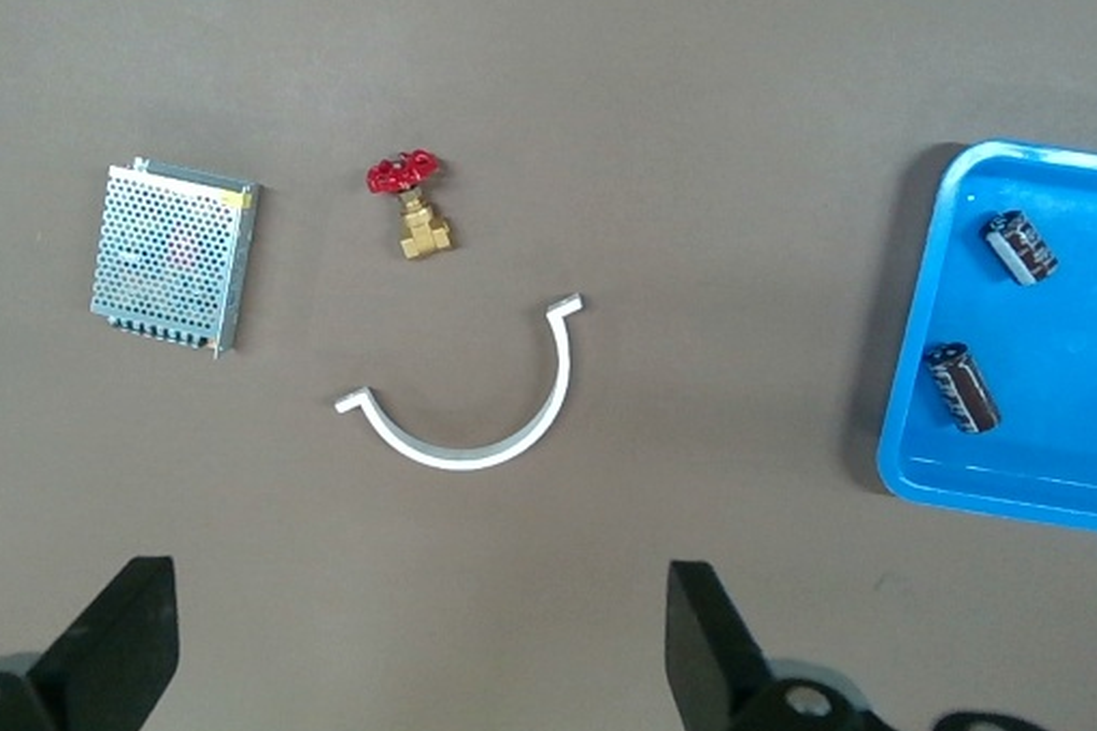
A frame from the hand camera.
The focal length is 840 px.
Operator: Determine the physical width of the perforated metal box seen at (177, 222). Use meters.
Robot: 0.105 m
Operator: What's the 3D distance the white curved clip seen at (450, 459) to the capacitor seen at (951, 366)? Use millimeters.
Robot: 367 mm
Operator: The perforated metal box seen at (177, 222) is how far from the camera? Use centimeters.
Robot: 59.5 cm
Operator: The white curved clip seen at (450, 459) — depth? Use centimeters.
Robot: 63.0 cm
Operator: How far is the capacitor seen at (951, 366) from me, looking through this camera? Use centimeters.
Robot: 58.9 cm
